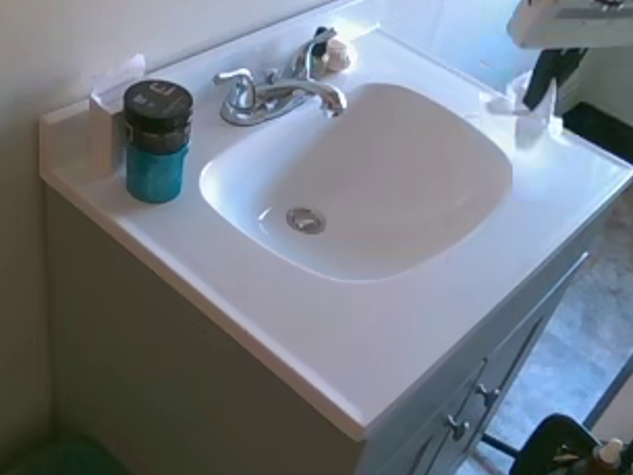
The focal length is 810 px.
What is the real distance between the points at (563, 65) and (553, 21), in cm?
9.1
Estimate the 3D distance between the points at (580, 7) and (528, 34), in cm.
6.5
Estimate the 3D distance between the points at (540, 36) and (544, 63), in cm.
7.9
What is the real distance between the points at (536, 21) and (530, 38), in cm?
2.1
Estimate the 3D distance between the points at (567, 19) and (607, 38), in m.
0.082
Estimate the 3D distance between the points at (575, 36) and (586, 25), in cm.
1.5
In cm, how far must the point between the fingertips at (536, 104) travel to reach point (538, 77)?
4.4
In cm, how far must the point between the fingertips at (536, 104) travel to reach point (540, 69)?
5.5
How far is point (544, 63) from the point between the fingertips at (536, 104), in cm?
6.6
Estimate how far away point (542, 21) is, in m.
0.889
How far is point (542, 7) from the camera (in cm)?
87.5
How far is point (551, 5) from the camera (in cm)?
87.5
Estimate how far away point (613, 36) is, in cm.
95.5
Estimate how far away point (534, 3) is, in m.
0.883
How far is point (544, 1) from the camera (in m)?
0.873
